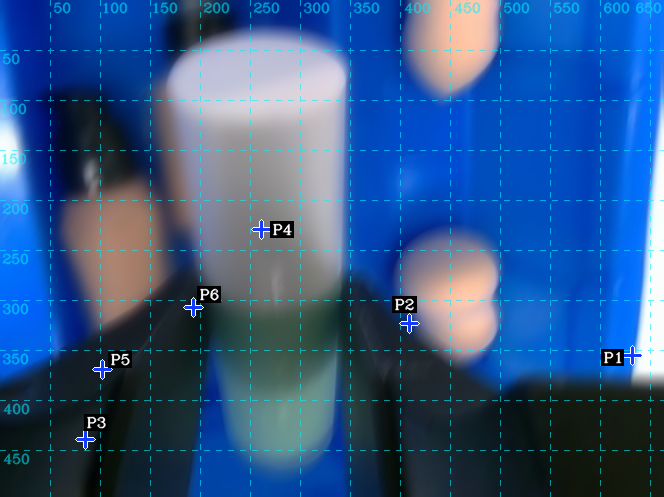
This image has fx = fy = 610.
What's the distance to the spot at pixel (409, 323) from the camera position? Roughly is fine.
The depth is 10 inches.
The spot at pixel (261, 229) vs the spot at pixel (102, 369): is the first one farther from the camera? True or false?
true
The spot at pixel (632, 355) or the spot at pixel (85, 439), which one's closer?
The closer one is the spot at pixel (85, 439).
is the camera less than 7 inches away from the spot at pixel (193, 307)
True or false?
true
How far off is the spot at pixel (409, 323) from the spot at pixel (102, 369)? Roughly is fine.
Roughly 7 inches.
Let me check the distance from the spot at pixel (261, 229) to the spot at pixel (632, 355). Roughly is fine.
They're about 6 inches apart.
